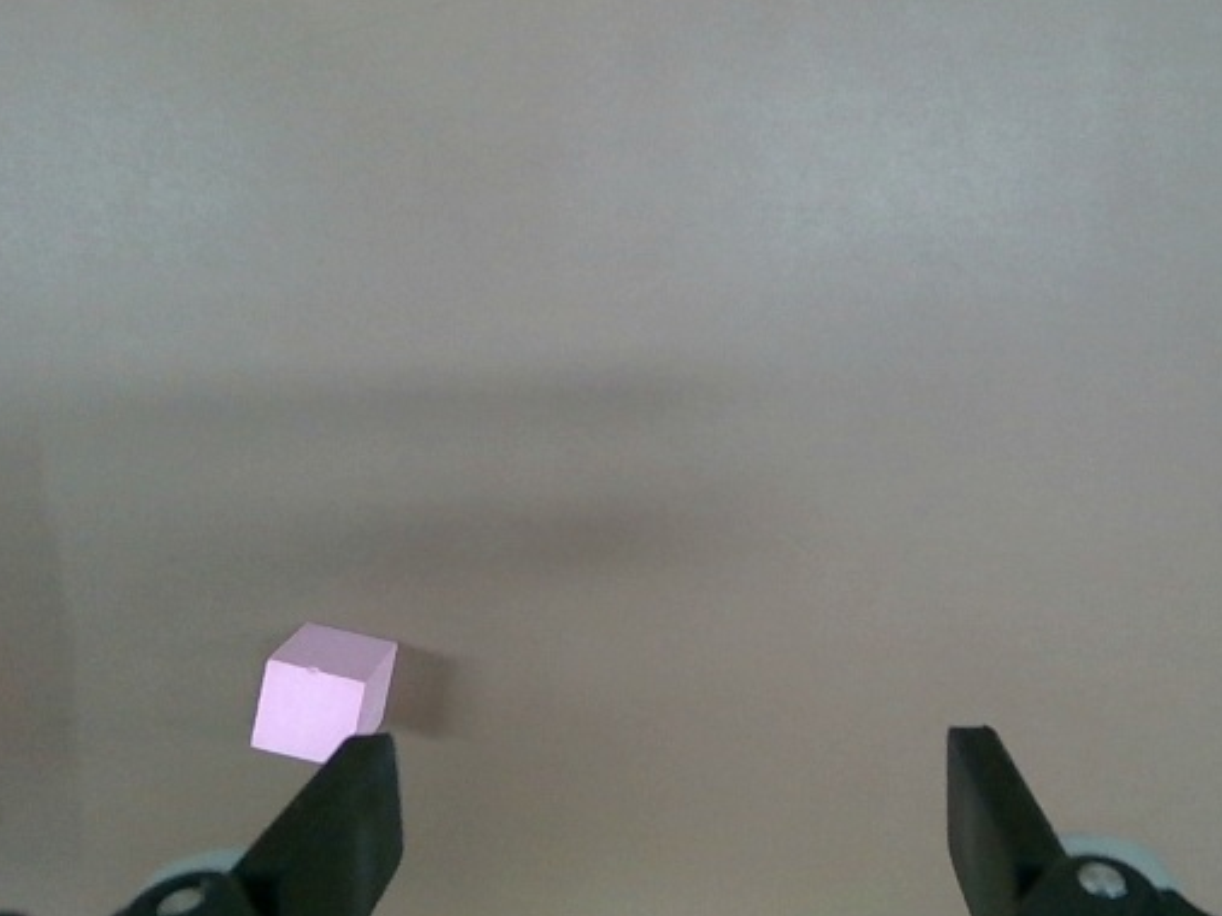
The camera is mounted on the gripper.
To grasp the pink block, the gripper must open about 7.4 centimetres.
The estimated depth of the pink block from the camera is 56.5 centimetres.
